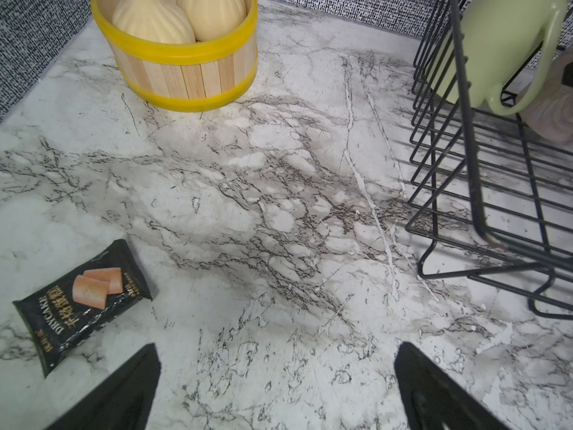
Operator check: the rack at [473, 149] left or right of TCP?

right

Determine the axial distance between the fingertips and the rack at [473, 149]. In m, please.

around 0.067 meters

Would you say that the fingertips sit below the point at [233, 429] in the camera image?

no

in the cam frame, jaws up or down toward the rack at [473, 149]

up

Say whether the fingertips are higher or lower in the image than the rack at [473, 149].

lower

